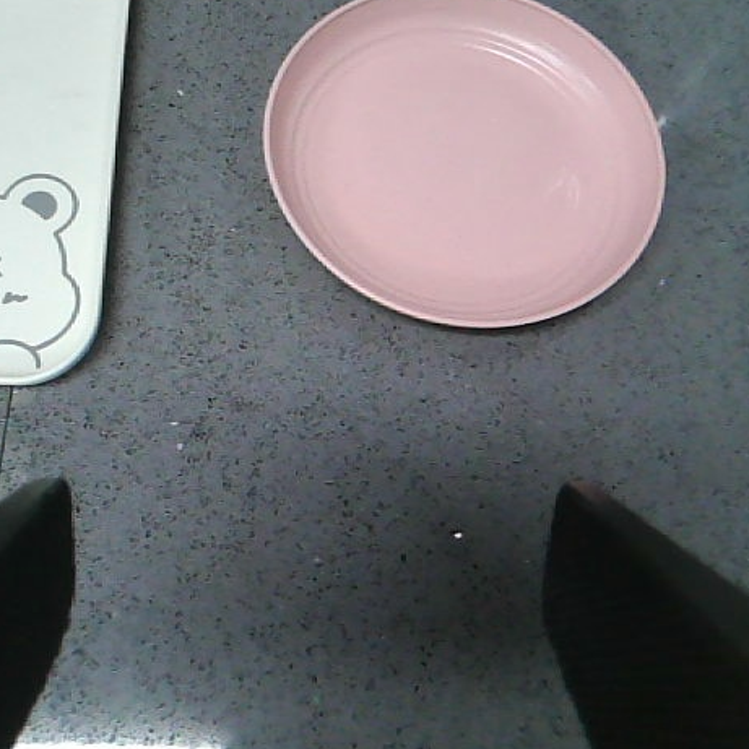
How much do the fingers need to go left or right to get in line with the pink plate at <465, 155>, in metres?
With respect to the gripper tips, the lateral displacement of the pink plate at <465, 155> is 0.081 m to the right.
Moving forward 0.1 m along where it's aimed, does the hand stay short of the pink plate at <465, 155>?
Yep
How far is the pink plate at <465, 155> displaced vertically from the end effector's aim, in the end effector frame, in metres?
Aligning the fingers with the pink plate at <465, 155>, as seen in the wrist camera, takes a vertical move of 0.010 m up.
